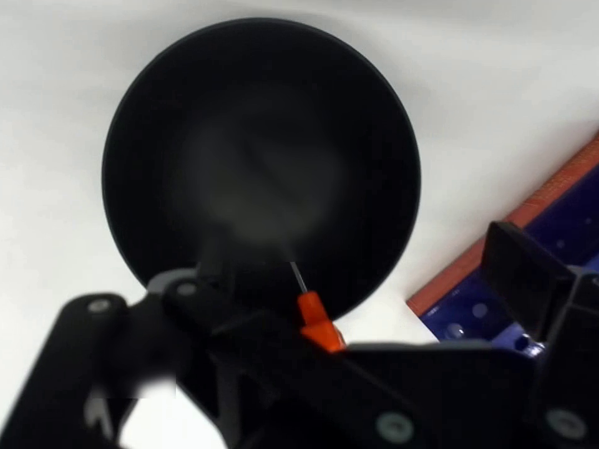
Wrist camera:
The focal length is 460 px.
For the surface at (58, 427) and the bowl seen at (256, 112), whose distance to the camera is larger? the bowl seen at (256, 112)
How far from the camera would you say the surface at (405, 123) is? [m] about 0.250 m
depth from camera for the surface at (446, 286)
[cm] about 31.9 cm
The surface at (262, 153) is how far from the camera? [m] about 0.316 m
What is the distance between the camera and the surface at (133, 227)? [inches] about 10.9 in
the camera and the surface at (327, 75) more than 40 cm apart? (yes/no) no
